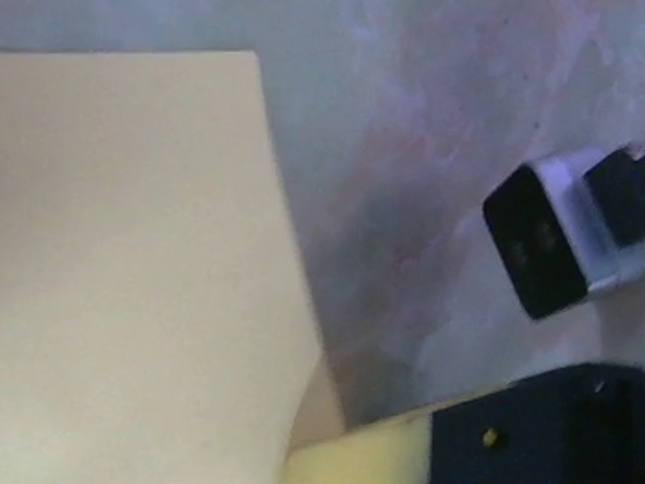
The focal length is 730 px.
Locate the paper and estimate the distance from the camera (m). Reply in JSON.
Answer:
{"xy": [58, 290], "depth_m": 0.147}

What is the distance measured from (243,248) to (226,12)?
0.191 ft

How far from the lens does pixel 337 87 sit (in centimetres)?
20.5

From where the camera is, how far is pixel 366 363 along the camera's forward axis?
21.5 centimetres

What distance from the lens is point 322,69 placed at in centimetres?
20.1

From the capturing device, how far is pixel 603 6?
1.066ft

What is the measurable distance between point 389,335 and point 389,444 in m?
0.06

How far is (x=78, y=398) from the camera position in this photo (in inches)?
5.94

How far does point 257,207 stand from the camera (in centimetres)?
18.5

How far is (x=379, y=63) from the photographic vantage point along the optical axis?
0.22 m

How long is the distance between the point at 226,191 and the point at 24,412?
0.225 feet

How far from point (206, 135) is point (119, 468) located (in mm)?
79

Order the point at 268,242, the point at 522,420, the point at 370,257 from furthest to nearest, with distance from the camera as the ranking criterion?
1. the point at 370,257
2. the point at 268,242
3. the point at 522,420

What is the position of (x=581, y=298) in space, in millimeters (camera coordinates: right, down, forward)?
(68, 15, 194)

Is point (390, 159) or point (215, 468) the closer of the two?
point (215, 468)

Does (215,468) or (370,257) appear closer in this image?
(215,468)

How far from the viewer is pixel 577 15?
30.8cm

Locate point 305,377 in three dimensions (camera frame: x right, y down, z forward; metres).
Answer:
(-0.005, 0.037, 0.197)
